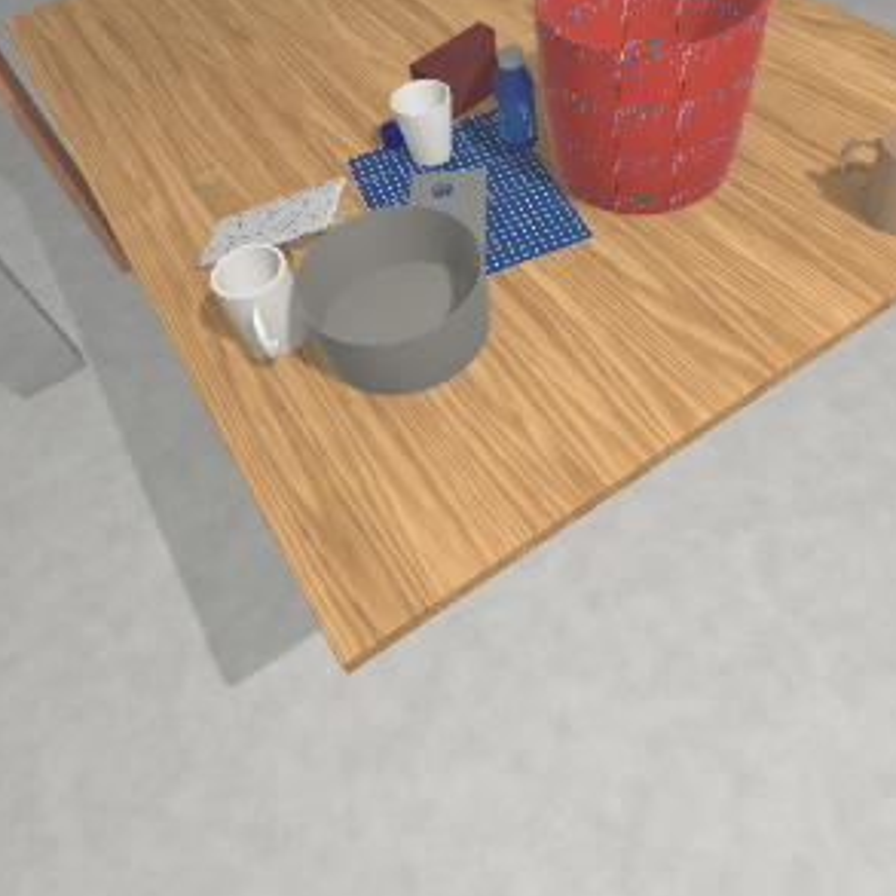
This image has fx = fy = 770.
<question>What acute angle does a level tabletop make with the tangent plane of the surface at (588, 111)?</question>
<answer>88°</answer>
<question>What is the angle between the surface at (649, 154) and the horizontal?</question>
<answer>86°</answer>
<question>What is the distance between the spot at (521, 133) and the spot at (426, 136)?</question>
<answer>0.118 m</answer>
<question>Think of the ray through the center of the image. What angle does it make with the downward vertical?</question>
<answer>33°</answer>
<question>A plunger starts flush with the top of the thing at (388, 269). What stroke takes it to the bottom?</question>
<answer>0.081 m</answer>
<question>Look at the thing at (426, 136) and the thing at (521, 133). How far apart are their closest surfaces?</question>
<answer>0.053 m</answer>
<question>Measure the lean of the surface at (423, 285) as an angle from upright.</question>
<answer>90°</answer>
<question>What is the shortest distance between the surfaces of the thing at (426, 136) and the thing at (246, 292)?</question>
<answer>0.252 m</answer>
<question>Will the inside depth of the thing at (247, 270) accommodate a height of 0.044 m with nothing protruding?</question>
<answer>yes</answer>
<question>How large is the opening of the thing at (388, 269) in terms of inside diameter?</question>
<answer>0.188 m</answer>
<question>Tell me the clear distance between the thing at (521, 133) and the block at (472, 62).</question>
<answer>0.078 m</answer>
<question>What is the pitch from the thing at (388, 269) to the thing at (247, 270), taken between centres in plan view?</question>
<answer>0.142 m</answer>
